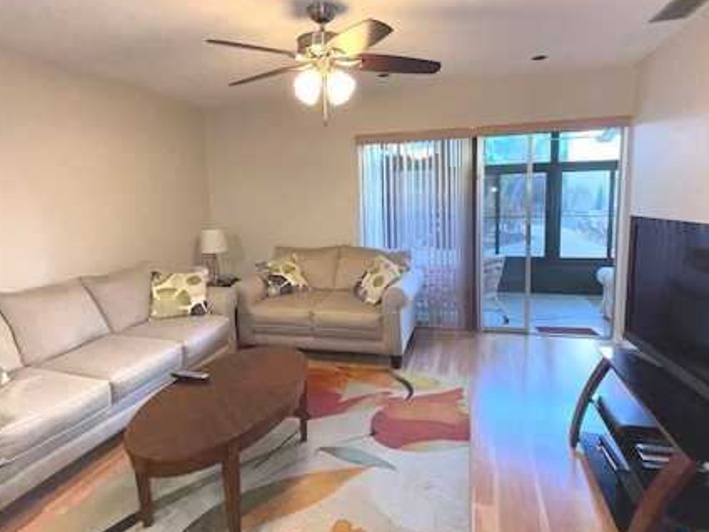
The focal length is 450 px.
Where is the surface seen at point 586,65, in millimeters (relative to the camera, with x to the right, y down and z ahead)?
(1979, -1720, 3788)

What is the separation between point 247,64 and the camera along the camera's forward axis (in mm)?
3373

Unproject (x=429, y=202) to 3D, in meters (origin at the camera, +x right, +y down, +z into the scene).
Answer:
(0.75, -0.65, 4.47)

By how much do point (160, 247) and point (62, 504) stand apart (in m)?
2.60

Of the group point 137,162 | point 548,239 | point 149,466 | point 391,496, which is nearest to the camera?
point 149,466

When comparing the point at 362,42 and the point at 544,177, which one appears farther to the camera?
the point at 544,177

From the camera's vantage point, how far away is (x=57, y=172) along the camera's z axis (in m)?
3.26

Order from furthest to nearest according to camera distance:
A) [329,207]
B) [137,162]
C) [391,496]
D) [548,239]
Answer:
[548,239], [329,207], [137,162], [391,496]

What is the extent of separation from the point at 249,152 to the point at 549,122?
10.1ft

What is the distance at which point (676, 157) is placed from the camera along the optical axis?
3.04 m

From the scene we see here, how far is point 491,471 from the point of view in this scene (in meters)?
2.38

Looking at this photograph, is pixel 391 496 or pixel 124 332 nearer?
pixel 391 496

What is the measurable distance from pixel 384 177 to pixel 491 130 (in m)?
1.12

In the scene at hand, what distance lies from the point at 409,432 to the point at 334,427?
1.50 feet

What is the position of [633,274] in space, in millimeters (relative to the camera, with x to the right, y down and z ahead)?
(1502, 37, 2448)

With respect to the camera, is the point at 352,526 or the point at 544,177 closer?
the point at 352,526

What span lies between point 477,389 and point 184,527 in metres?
2.08

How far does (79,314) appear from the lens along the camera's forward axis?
9.90 feet

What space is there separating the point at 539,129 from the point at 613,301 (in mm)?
1832

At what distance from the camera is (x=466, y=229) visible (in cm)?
440

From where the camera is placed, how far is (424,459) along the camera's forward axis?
247cm

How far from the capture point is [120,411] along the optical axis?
8.49ft

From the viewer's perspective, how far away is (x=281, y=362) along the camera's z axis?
8.58 feet
